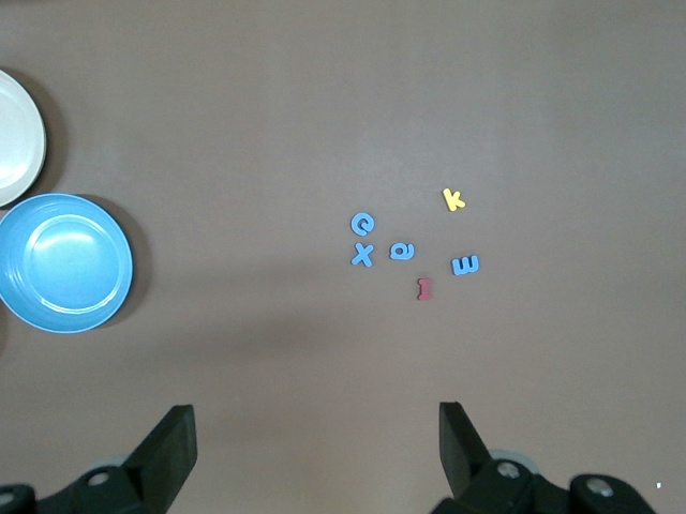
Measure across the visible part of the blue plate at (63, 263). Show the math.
Real span: about 19.6 cm
Edges: (66, 194), (66, 332)
Span in pixels = 332 - 194 = 138 px
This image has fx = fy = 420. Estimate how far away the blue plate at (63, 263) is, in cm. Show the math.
Distance = focal length * real span / span in pixels = 420 * 19.6 / 138 = 59.7 cm
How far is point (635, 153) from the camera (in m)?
0.587
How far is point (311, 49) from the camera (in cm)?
56.9
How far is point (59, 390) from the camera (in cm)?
61.8
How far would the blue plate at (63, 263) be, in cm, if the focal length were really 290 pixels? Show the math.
Distance = focal length * real span / span in pixels = 290 * 19.6 / 138 = 41.2 cm
